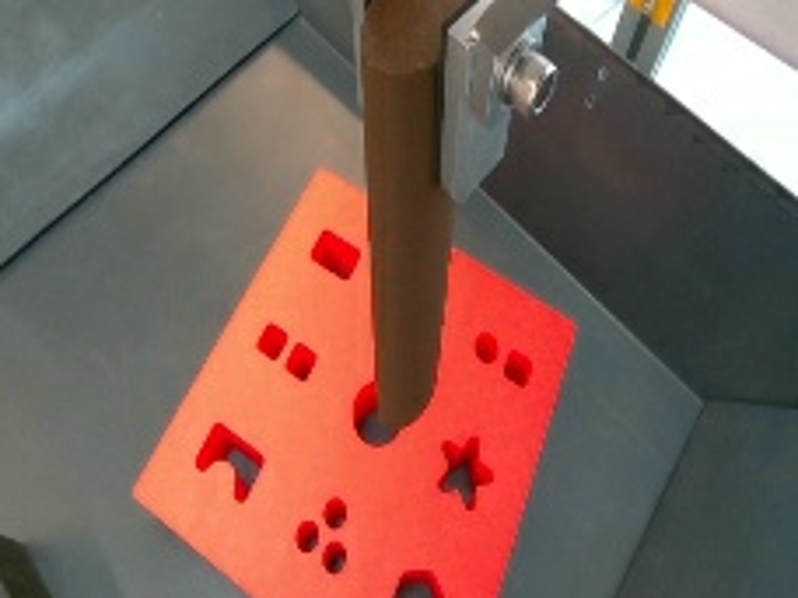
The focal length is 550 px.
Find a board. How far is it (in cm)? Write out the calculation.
Pixel: (351, 393)
Edge pixels: (215, 350), (517, 525)
Span in the image = √((517 − 215)² + (525 − 350)²) = 349 px
Actual span ≈ 22.8 cm
Distance = focal length × actual span ÷ span in the image = 550 × 22.8 ÷ 349 = 35.9 cm
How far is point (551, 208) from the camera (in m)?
0.477
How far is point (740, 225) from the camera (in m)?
0.377
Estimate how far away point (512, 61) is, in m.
0.115
